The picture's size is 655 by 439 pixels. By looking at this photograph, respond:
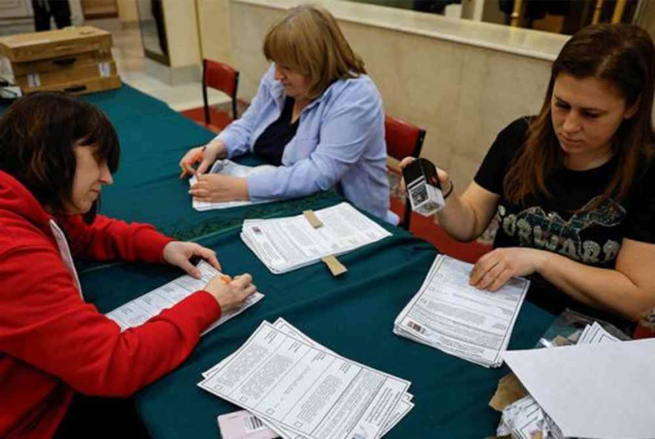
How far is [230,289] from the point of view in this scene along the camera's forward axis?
1017 mm

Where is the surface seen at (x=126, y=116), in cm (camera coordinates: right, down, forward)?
(-93, -47, 229)

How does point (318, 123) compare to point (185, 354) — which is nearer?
point (185, 354)

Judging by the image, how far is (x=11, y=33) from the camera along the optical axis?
6785 millimetres

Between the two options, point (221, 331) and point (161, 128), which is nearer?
point (221, 331)

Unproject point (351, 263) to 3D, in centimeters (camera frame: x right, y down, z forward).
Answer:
(6, 11, 119)

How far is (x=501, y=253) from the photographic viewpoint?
110cm

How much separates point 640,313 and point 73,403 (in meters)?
1.23

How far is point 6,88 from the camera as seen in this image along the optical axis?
93.2 inches

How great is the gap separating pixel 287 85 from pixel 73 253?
0.85 m

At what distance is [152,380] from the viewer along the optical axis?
0.85m

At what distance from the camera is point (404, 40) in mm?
3023

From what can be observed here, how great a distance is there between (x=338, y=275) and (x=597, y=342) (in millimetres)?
532

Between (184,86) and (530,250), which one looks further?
(184,86)

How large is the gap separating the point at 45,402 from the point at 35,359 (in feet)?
0.53

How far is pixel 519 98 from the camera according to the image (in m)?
2.54

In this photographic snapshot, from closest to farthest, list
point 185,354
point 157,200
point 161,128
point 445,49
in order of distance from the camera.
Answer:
point 185,354 → point 157,200 → point 161,128 → point 445,49

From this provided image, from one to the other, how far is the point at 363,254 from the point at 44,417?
2.40 ft

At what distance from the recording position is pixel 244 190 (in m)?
1.51

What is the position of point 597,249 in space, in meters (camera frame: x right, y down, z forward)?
(0.64, 0.07, 1.17)

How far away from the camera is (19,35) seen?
276 cm

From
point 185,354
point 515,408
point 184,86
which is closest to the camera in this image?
point 515,408

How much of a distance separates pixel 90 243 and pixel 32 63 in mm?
1855
